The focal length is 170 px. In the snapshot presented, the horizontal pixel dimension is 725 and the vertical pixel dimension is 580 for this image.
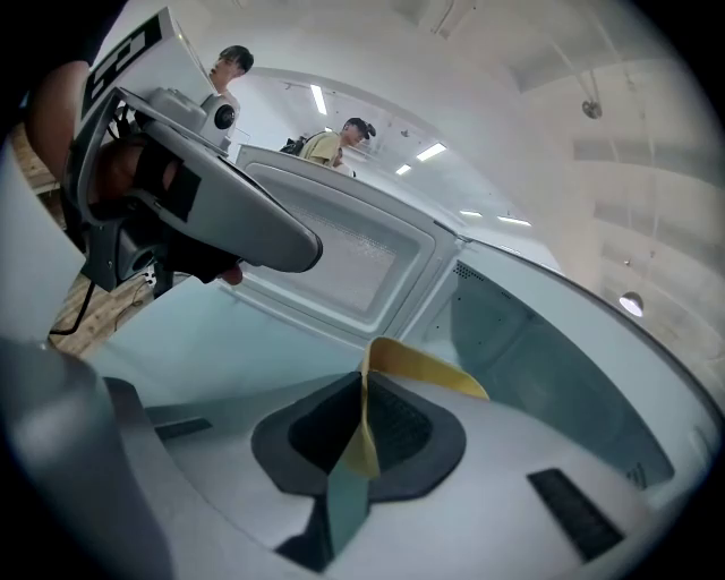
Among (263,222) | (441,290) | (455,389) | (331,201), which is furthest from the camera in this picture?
(441,290)

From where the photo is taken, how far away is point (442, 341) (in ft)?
1.019

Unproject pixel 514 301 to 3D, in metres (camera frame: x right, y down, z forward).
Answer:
(0.276, 0.026, 0.257)

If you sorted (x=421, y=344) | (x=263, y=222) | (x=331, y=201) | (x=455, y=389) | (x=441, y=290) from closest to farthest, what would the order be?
(x=263, y=222), (x=455, y=389), (x=331, y=201), (x=441, y=290), (x=421, y=344)

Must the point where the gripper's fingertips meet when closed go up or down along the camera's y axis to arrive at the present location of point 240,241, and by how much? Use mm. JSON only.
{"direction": "up", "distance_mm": 73}

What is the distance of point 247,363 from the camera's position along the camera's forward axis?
0.199m

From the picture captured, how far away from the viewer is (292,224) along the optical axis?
0.237 feet

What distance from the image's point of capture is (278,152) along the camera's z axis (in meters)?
0.180

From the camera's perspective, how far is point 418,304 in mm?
257

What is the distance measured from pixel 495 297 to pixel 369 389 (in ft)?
0.918

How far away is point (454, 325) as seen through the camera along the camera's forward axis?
0.299m

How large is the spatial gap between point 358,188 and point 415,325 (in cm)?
21.8

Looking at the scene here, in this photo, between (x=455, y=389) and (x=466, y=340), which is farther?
(x=466, y=340)

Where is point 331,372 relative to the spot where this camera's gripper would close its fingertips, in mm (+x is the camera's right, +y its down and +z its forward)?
(-48, 81, 145)

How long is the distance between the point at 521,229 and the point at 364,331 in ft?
18.031

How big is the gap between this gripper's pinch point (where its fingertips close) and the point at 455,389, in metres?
0.146

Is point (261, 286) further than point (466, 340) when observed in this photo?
No

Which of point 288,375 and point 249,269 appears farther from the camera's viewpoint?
point 249,269

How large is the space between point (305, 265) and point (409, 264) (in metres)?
0.180

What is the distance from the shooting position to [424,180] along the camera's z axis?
4.106 metres

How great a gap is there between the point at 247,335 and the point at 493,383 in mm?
496

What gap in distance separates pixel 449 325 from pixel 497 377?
19.7cm

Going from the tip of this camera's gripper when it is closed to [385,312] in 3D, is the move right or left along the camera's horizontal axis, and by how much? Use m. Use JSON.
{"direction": "right", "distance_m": 0.038}

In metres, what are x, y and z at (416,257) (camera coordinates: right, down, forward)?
(0.070, -0.042, 0.231)

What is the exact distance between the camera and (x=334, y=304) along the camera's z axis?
280 millimetres

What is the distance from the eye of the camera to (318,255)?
0.303 feet

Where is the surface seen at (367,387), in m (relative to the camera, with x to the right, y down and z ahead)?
(0.001, 0.064, 0.100)
